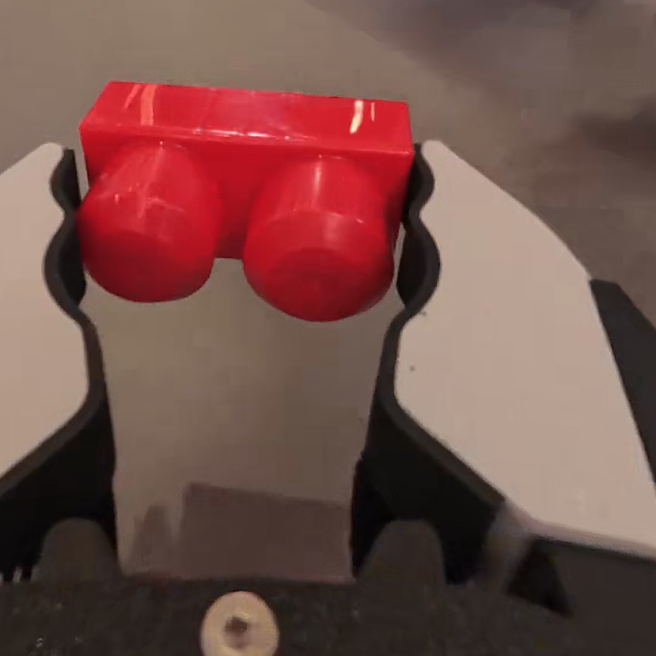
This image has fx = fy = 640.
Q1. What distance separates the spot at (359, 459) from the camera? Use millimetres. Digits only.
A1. 220

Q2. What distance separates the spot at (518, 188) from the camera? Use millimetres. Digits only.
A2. 276

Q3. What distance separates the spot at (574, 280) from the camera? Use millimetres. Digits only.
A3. 94

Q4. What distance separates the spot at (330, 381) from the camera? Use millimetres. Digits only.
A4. 231

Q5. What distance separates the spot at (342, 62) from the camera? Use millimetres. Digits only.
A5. 302

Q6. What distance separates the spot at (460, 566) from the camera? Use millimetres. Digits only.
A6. 78

